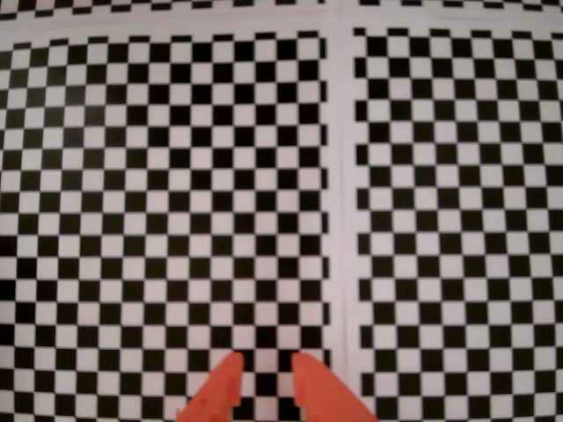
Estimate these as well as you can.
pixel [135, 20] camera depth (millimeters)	103
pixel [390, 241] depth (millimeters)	101
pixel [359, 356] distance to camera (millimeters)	100
